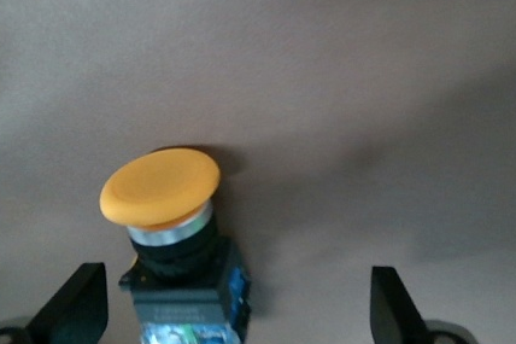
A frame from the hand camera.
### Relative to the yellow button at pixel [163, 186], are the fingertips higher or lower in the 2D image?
lower

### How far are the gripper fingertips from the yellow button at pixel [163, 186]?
46mm

